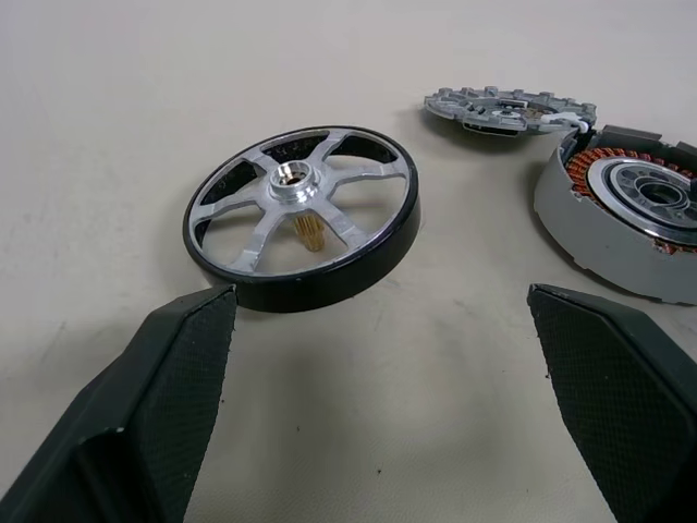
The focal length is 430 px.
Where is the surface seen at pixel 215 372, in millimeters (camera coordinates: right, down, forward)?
(-26, 22, 86)

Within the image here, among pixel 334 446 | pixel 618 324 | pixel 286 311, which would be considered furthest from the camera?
pixel 286 311

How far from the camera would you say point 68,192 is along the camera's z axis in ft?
0.603

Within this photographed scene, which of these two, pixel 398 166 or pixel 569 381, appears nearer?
pixel 569 381

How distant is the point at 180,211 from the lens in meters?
0.180

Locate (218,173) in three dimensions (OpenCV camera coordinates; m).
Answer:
(-0.051, -0.036, 0.173)

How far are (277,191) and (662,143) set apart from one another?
0.180 meters

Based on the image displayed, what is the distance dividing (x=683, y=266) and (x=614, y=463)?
0.099 metres

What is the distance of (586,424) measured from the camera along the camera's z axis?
78mm

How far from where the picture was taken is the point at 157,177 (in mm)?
192

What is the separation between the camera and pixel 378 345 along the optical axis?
135 millimetres

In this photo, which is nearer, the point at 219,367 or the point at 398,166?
the point at 219,367

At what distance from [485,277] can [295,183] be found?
0.077 meters

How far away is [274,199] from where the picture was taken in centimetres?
15.4

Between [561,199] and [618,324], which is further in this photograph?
[561,199]

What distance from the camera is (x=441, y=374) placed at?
0.425 ft

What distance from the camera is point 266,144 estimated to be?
0.583 feet

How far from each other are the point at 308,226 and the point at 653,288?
12.3 cm

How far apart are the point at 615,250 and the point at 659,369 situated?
99mm

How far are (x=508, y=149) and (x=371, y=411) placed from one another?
0.503 feet

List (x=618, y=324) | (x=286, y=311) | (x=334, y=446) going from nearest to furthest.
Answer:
(x=618, y=324)
(x=334, y=446)
(x=286, y=311)

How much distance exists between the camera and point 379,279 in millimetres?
138

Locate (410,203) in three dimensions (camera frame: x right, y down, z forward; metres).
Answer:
(0.021, -0.020, 0.140)
